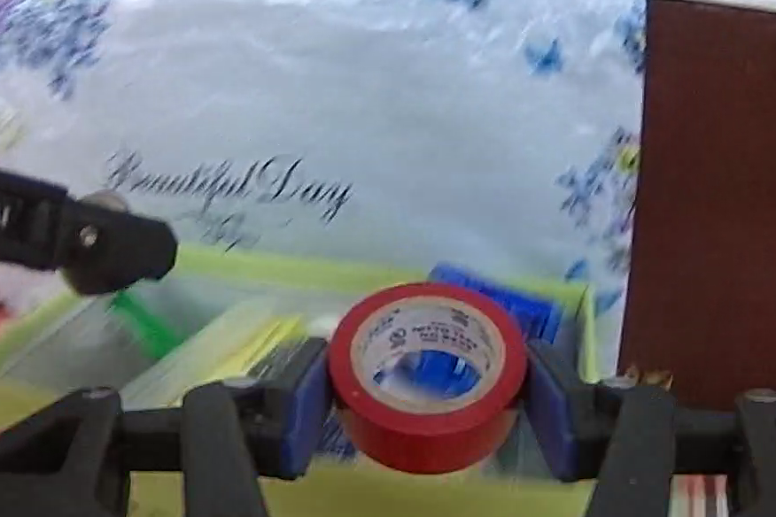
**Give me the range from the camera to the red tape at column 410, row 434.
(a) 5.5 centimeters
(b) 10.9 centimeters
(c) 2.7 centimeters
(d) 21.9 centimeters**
(b)

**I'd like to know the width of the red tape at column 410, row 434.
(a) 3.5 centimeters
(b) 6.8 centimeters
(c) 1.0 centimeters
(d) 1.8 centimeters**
(a)

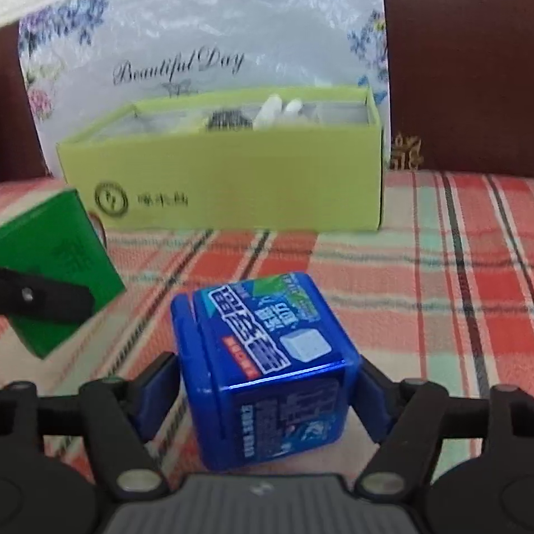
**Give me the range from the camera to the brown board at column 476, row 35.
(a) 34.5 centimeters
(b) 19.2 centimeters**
(a)

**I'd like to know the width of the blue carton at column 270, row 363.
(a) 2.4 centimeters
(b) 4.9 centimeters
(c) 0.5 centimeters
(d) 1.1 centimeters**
(b)

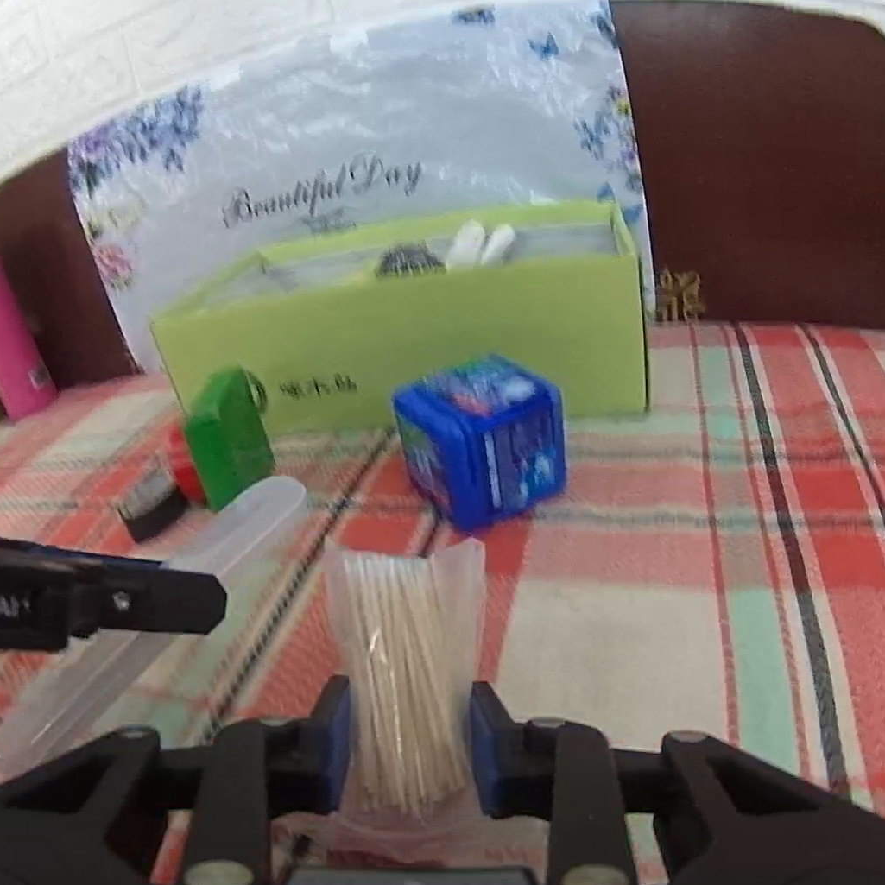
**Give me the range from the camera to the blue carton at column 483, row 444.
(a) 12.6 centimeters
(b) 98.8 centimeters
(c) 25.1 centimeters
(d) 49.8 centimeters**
(c)

